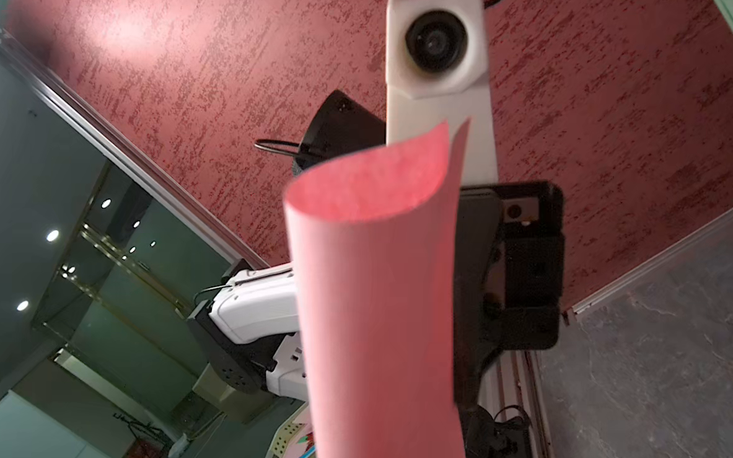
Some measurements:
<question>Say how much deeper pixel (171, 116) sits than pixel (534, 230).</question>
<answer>526 mm</answer>
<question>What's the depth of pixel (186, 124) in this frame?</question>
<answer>712 mm</answer>
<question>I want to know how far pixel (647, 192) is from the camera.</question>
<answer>615 mm</answer>
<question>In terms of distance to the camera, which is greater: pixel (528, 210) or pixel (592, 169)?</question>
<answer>pixel (592, 169)</answer>
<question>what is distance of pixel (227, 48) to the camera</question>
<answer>647 mm</answer>
